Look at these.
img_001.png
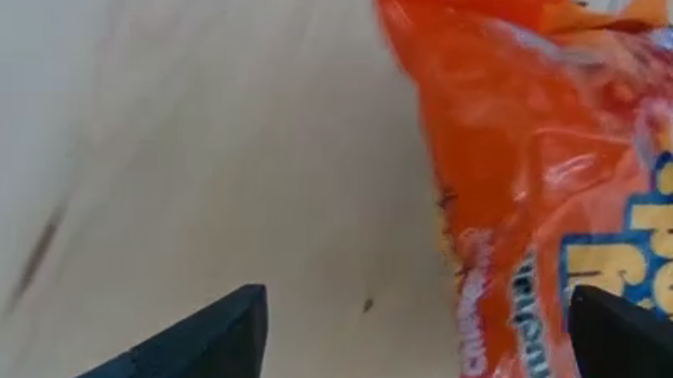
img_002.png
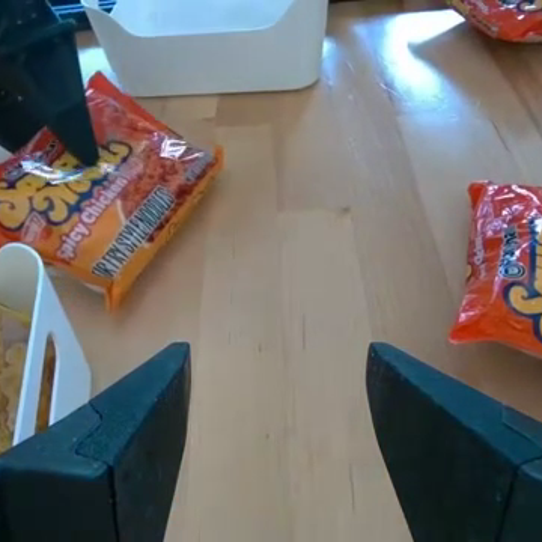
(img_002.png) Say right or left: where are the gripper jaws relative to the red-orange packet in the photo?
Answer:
right
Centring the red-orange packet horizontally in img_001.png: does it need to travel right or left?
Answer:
left
